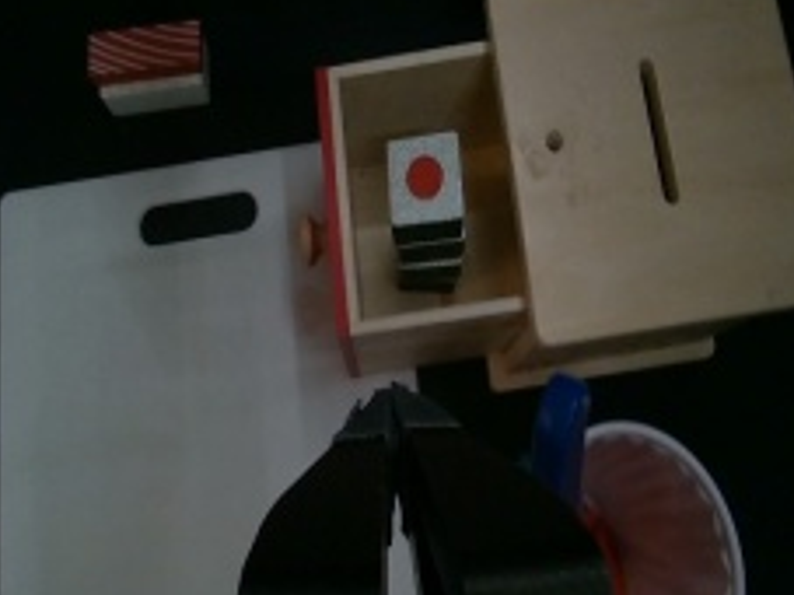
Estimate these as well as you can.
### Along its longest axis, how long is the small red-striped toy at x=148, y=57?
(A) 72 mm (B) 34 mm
(A)

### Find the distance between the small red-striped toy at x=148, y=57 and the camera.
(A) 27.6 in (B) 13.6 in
(B)

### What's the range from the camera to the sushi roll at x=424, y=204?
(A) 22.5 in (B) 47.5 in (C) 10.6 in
(C)

